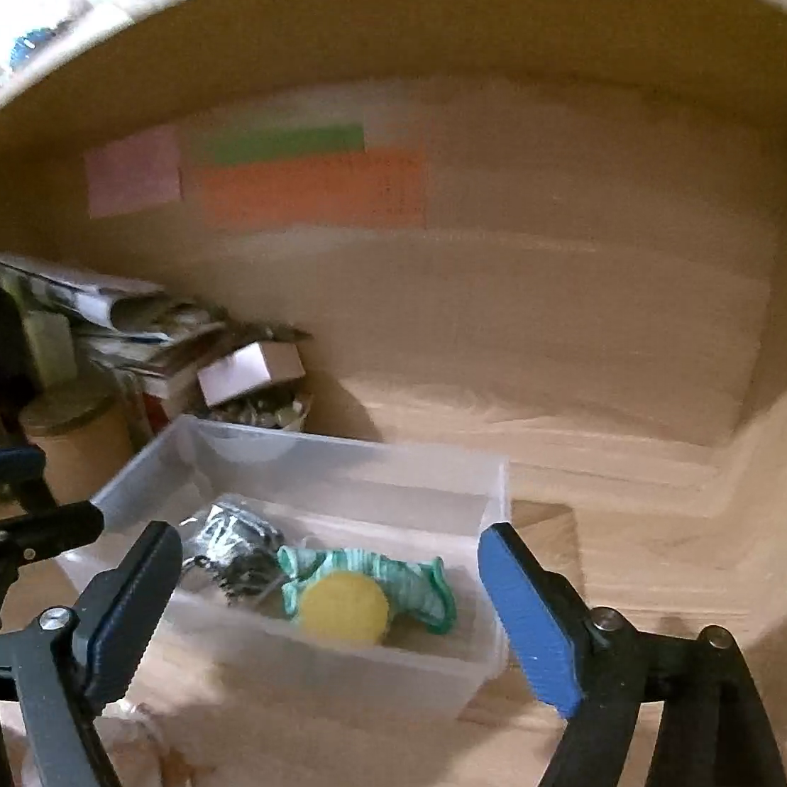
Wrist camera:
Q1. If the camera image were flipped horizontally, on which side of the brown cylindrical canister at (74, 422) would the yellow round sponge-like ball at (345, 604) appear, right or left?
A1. Left.

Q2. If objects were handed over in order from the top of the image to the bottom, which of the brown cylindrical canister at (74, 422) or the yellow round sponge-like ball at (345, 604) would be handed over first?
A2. The brown cylindrical canister.

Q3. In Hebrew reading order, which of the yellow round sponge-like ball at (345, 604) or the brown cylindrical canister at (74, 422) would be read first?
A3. The yellow round sponge-like ball.

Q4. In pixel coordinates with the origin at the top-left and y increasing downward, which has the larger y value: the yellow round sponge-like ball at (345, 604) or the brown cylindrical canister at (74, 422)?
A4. The yellow round sponge-like ball.

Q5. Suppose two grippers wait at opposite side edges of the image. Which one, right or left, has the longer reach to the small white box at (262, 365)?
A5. Right.

